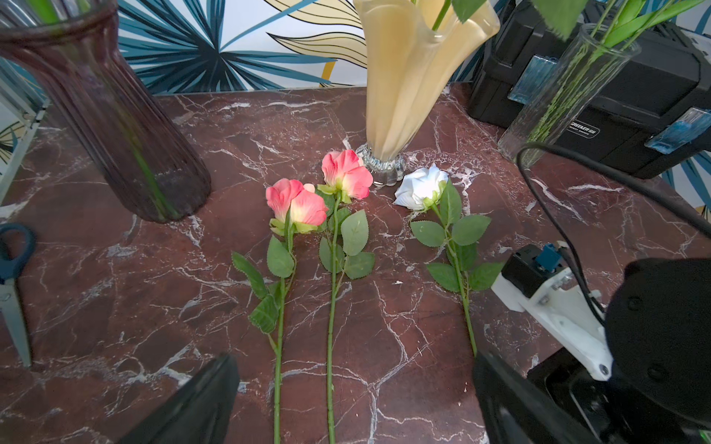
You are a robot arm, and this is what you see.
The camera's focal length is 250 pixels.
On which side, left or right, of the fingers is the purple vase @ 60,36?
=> left
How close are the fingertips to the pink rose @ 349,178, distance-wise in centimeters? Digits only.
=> 28
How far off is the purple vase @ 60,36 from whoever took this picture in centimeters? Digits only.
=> 17
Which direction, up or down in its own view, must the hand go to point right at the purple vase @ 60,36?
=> up
